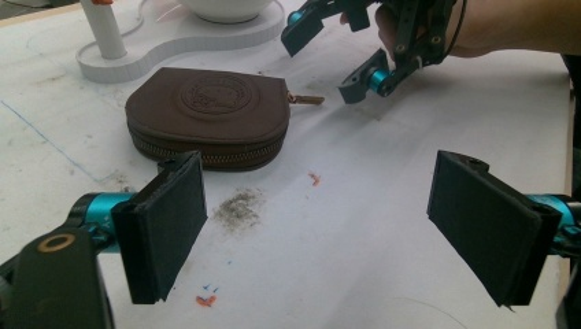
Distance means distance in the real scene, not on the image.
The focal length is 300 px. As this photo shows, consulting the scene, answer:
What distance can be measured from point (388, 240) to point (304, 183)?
0.205 ft

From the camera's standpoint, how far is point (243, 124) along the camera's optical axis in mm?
191

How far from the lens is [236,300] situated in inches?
5.62

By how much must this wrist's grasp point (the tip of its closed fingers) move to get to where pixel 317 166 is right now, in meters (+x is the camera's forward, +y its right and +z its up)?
(0.096, 0.009, 0.006)

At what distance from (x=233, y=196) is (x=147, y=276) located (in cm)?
11.7

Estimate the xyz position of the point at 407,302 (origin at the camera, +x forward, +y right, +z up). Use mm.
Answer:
(150, 59, -70)

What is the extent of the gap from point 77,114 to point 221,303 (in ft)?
0.605

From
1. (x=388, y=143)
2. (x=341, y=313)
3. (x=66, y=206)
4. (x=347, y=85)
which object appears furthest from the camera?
(x=388, y=143)

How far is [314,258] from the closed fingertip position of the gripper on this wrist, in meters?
0.065

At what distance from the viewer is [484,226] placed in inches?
3.09

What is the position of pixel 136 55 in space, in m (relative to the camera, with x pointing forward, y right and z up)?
(0.264, -0.138, 0.097)

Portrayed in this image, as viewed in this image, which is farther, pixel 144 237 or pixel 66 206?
pixel 66 206

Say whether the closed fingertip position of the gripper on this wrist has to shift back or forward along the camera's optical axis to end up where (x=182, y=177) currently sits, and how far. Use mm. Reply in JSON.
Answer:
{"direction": "back", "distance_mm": 28}

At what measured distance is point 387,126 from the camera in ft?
0.813

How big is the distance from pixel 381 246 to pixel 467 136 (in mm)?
144

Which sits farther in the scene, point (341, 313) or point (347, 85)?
point (347, 85)

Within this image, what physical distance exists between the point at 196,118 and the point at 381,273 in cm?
14.4

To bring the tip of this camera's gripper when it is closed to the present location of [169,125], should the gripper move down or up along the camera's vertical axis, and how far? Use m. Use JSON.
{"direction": "up", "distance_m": 0.032}

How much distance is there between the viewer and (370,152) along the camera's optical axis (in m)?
0.224

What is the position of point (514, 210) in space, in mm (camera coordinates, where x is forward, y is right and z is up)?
(69, 52, -11)

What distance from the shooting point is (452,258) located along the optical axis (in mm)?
170

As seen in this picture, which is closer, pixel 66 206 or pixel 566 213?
pixel 566 213

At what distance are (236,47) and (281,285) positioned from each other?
0.253m

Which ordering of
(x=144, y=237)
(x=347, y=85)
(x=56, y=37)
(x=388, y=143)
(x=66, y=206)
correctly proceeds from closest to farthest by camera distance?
(x=144, y=237), (x=66, y=206), (x=347, y=85), (x=388, y=143), (x=56, y=37)

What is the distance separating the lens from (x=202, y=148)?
18.1 cm

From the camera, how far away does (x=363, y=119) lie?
0.823ft

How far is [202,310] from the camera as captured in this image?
0.139 metres
